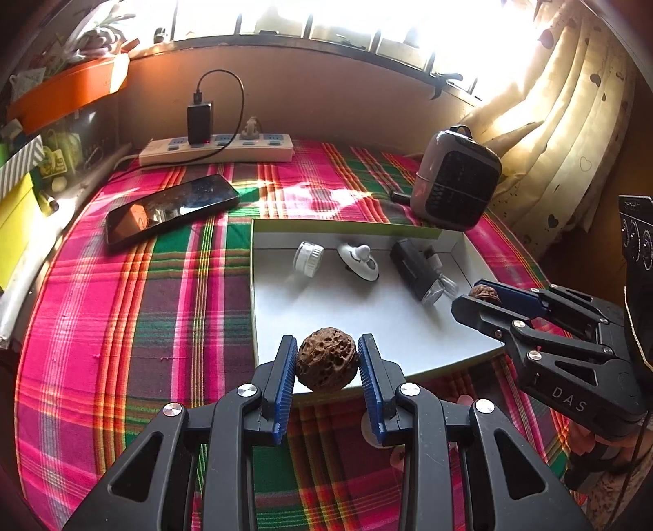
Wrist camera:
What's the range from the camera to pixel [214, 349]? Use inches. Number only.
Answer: 6.2
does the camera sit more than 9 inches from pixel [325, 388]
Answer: no
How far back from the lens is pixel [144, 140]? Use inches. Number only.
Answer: 14.9
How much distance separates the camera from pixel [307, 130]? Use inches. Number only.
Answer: 18.3
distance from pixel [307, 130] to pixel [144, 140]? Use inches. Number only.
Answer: 14.3
